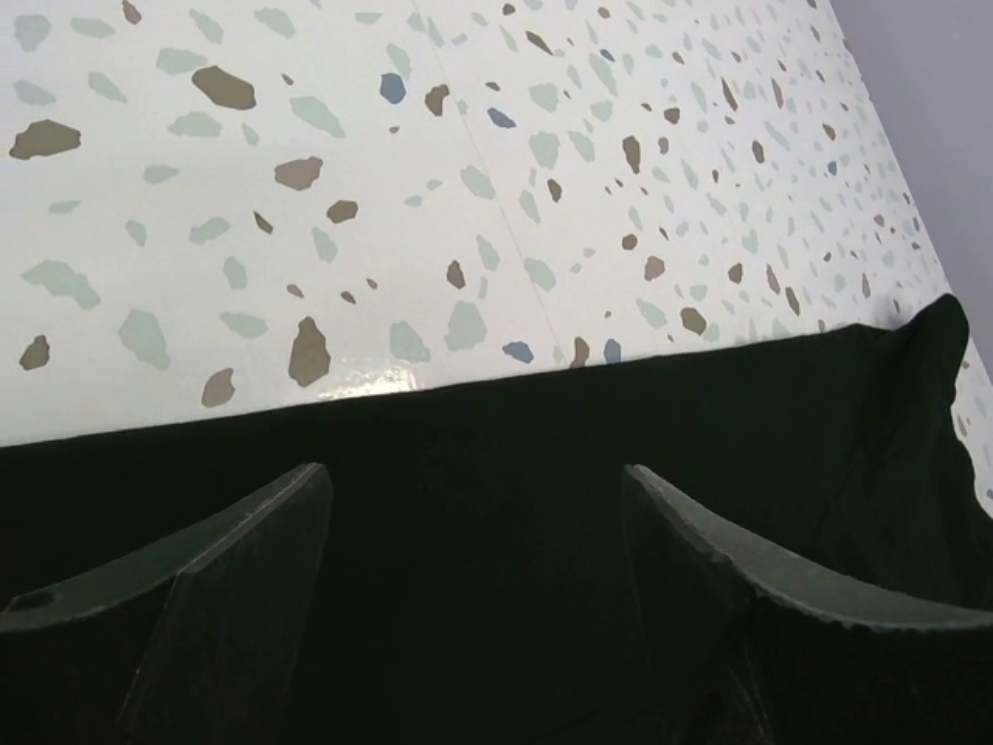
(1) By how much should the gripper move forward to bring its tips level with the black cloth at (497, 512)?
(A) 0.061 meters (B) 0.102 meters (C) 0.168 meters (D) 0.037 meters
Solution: (D) 0.037 meters
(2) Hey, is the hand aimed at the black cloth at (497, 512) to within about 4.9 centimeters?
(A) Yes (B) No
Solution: (B) No
